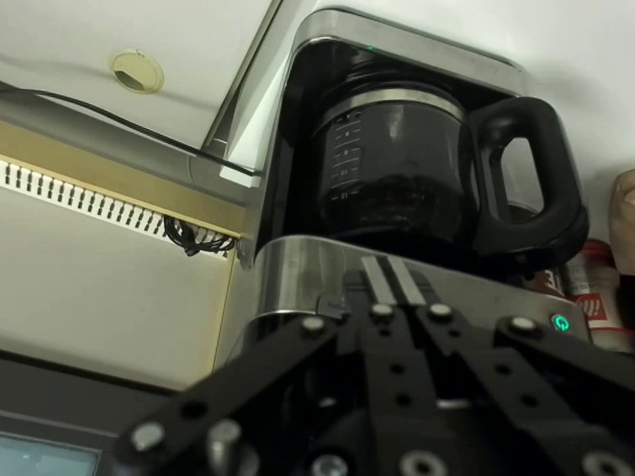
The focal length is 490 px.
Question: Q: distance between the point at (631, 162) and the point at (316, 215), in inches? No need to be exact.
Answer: 13 in

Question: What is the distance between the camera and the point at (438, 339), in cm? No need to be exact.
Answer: 12 cm

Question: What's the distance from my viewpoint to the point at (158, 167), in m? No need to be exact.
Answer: 0.69 m

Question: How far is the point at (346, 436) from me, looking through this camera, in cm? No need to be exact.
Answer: 9 cm

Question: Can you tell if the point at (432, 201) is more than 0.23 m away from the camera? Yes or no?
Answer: Yes

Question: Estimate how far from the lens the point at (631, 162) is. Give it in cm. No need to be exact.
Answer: 49 cm

